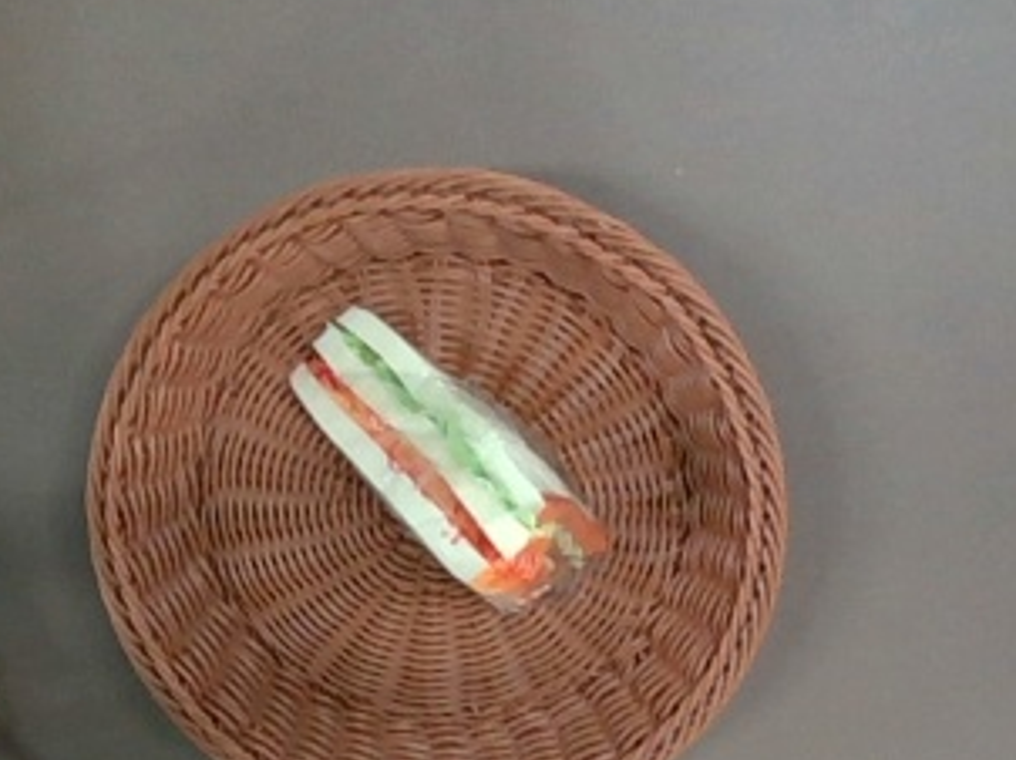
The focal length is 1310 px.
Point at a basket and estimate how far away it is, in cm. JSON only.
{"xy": [186, 549], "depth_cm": 58.3}
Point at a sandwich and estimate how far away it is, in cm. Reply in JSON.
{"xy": [439, 459], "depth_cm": 50.5}
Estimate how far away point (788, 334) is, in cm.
57.5
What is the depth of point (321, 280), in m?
0.568
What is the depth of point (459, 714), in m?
0.612
